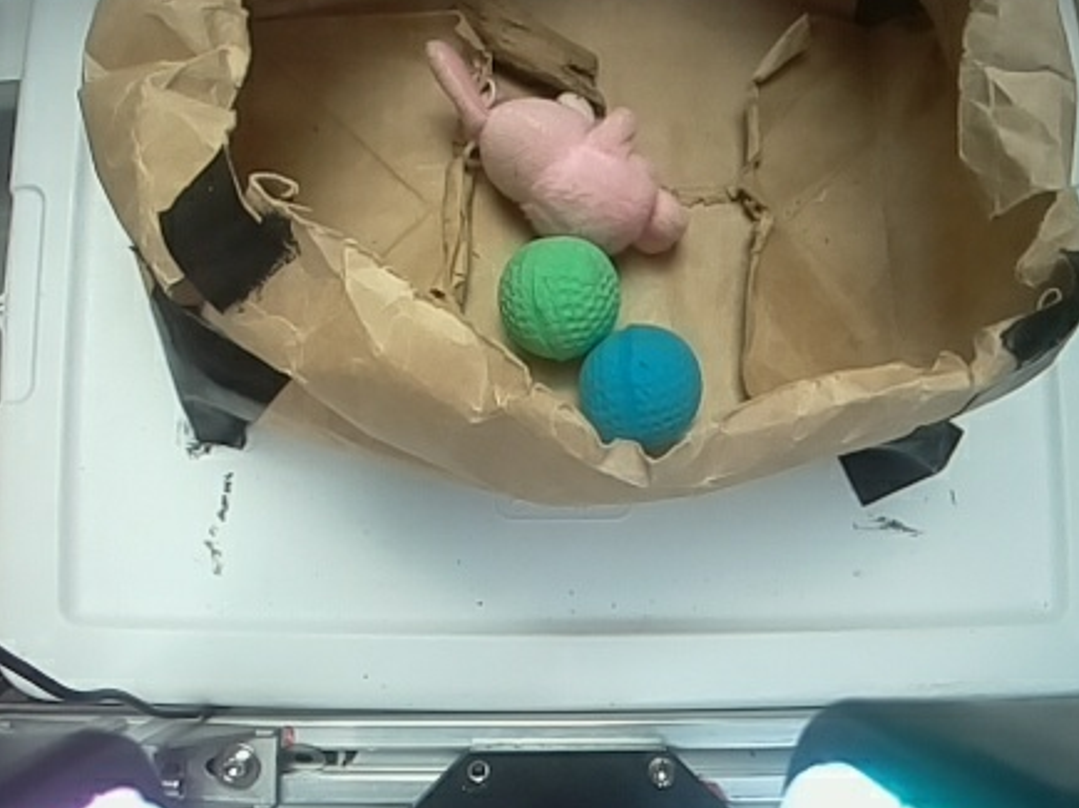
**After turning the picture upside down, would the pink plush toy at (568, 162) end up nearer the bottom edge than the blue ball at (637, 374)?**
Yes.

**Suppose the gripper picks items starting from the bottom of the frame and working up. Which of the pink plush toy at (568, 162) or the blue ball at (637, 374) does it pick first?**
The blue ball.

